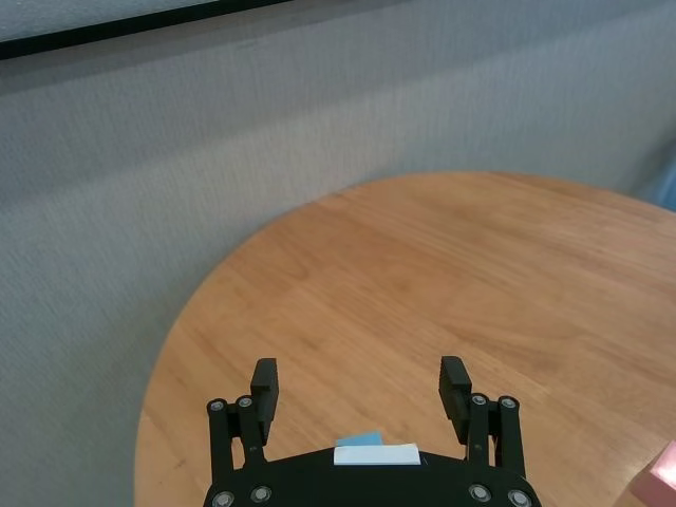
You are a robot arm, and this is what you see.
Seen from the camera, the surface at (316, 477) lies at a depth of 0.099 metres.
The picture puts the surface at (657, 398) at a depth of 0.303 metres.
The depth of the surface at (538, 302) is 0.385 metres.
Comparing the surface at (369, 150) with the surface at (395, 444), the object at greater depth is the surface at (369, 150).
